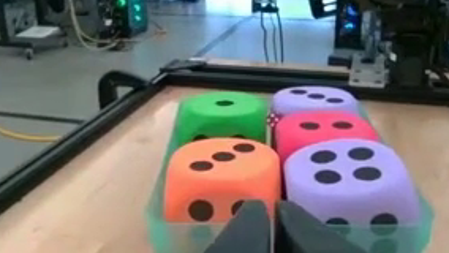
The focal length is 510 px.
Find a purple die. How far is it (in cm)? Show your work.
Pixel: (348, 181)
Opposite edges: (285, 182), (411, 182)
Span in pixels = 411 - 285 = 126 px
Actual span ≈ 8.0 cm
Distance from the camera = focal length × actual span / span in pixels = 510 × 8.0 / 126 = 32.4 cm
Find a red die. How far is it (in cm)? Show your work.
Pixel: (305, 128)
Opposite edges: (275, 141), (363, 120)
Span in pixels = √((363 - 275)² + (141 - 120)²) = 90 px
Actual span ≈ 7.8 cm
Distance from the camera = focal length × actual span / span in pixels = 510 × 7.8 / 90 = 44.2 cm
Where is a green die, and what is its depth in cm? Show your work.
Pixel: (218, 114)
Opposite edges: (176, 120), (266, 115)
Span in pixels = √((266 - 176)² + (120 - 115)²) = 90 px
Actual span ≈ 8.2 cm
Distance from the camera = focal length × actual span / span in pixels = 510 × 8.2 / 90 = 46.5 cm
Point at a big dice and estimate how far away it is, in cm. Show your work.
Pixel: (222, 173)
Opposite edges: (166, 180), (280, 180)
Span in pixels = 280 - 166 = 114 px
Actual span ≈ 7.8 cm
Distance from the camera = focal length × actual span / span in pixels = 510 × 7.8 / 114 = 34.9 cm
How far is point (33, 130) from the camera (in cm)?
292.6
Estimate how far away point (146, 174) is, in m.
0.53
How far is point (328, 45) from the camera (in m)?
3.81
